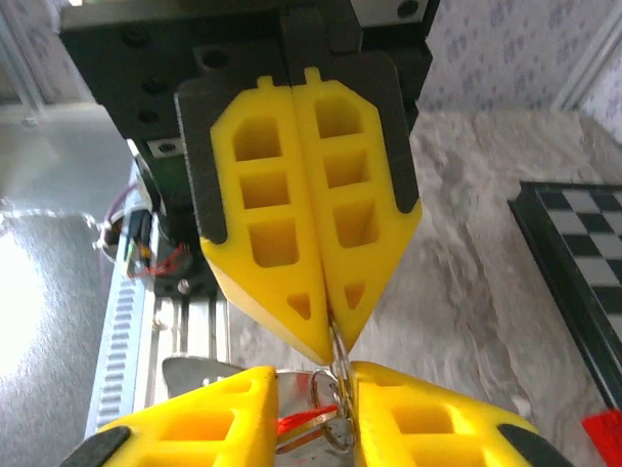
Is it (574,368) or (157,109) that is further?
(574,368)

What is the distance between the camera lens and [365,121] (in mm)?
93

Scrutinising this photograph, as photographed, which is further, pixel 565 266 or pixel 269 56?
pixel 565 266

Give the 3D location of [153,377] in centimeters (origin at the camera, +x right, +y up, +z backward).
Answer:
(-15.6, -14.3, -39.5)

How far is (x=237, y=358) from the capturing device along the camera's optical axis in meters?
0.41

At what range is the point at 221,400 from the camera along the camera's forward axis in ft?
0.24

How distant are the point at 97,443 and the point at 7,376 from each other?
16.87 inches

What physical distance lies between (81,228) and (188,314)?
7.60 inches

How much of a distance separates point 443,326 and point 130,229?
1.321 feet

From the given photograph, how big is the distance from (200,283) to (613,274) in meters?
0.49

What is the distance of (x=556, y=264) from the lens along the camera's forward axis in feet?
1.63

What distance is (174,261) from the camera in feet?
1.54

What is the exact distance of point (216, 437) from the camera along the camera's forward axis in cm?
7.3

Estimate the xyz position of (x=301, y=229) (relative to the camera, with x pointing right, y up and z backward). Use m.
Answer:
(-0.002, 0.001, -0.088)

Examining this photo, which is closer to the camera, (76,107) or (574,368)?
(574,368)

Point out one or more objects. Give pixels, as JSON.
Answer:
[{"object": "keyring", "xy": [327, 400]}]

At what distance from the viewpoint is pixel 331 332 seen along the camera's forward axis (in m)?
0.09

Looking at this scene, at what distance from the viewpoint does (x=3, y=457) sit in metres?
0.34
